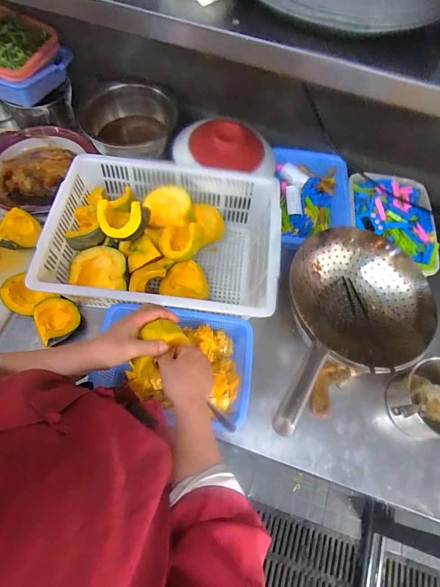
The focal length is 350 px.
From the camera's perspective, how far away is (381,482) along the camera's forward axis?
2.295 feet

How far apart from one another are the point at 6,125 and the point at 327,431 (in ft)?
4.306

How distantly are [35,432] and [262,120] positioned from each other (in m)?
1.038

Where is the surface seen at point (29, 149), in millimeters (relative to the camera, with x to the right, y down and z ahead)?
(-553, -418, 1002)

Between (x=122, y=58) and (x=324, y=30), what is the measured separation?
713mm

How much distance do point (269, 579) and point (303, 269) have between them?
3.910 ft

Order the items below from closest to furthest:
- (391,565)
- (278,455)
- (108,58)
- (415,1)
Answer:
1. (415,1)
2. (278,455)
3. (108,58)
4. (391,565)

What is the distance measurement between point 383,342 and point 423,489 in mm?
303

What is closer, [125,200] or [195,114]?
[125,200]

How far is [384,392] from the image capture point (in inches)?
30.24

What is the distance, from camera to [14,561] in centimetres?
18.3

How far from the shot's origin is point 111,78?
102.7 centimetres

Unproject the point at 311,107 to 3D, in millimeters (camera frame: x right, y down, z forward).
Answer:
(253, -514, 955)

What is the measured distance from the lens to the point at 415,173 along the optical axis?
38.95 inches

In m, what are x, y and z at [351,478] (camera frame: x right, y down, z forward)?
(0.262, 0.370, 0.691)

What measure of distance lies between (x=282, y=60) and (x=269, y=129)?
61.2 centimetres

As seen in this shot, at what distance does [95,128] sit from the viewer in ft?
3.291

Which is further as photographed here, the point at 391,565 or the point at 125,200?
the point at 391,565

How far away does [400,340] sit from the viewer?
69.1 centimetres

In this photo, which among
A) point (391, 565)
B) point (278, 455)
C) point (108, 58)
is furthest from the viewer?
point (391, 565)

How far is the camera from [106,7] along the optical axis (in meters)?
0.520

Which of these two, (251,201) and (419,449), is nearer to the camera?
(419,449)

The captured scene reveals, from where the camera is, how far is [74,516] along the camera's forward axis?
0.754 feet
